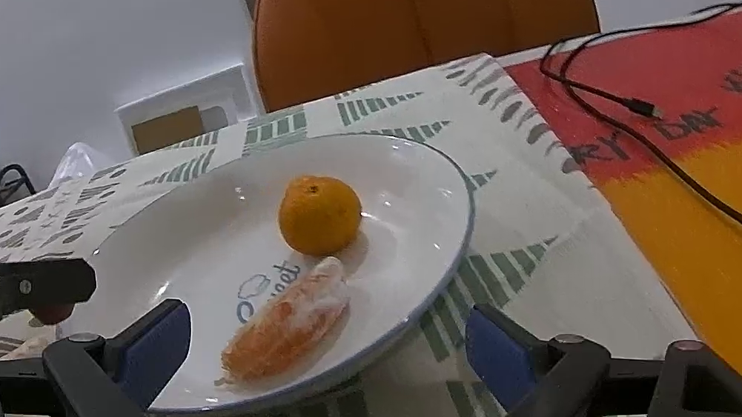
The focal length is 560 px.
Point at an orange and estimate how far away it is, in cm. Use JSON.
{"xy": [319, 218], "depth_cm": 27.5}
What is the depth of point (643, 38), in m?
0.447
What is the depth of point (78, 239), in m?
0.391
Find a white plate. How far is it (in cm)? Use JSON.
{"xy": [207, 244], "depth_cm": 32.1}
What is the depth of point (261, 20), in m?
0.704
